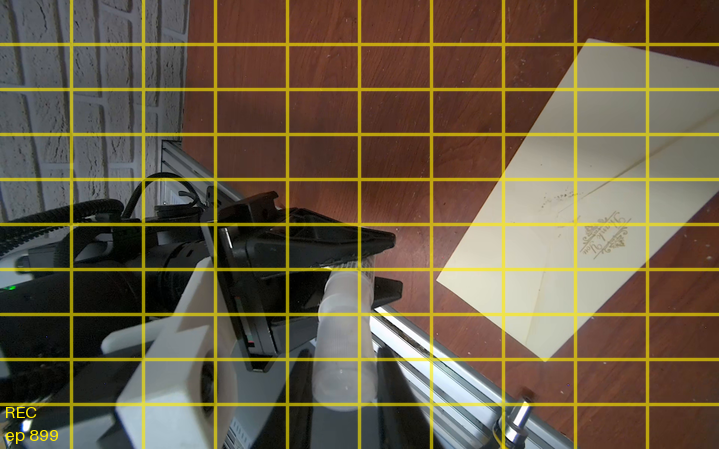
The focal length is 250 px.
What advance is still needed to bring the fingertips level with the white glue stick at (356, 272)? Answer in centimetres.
4.4

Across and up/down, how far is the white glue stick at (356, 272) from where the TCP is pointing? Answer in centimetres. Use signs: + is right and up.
(0.8, 0.5)

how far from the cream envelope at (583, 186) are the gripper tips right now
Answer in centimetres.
22.6

